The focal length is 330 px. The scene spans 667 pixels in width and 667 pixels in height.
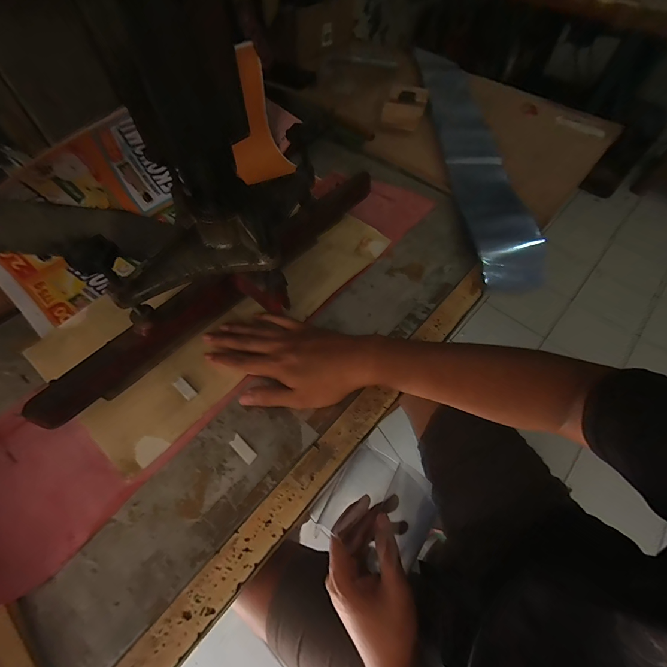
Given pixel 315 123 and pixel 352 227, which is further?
pixel 315 123

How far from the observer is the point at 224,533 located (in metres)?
0.308

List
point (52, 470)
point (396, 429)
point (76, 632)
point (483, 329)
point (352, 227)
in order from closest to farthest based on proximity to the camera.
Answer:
point (76, 632), point (52, 470), point (352, 227), point (396, 429), point (483, 329)

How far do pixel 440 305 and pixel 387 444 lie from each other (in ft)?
2.236

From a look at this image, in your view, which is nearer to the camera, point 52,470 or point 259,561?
point 259,561

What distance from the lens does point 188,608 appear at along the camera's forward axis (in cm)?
28.1

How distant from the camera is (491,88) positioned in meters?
0.810

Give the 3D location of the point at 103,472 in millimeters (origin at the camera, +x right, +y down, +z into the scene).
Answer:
(-228, 137, 332)

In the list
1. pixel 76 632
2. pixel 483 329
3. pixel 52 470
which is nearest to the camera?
pixel 76 632

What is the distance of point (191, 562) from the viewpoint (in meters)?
0.294

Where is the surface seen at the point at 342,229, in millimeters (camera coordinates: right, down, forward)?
(15, -164, 526)

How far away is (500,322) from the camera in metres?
1.568

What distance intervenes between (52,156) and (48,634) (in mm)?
481

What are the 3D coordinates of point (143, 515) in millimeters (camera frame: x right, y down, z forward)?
(-178, 170, 314)

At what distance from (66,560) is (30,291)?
0.350 m

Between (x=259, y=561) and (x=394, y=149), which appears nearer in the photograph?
(x=259, y=561)

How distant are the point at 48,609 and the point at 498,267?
588 mm

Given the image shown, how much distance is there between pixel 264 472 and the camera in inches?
13.14

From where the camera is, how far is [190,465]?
337mm

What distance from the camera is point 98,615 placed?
273mm

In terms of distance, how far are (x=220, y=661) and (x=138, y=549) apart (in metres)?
0.959

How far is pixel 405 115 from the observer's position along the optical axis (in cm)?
66.6

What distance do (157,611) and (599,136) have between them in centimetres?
108.8
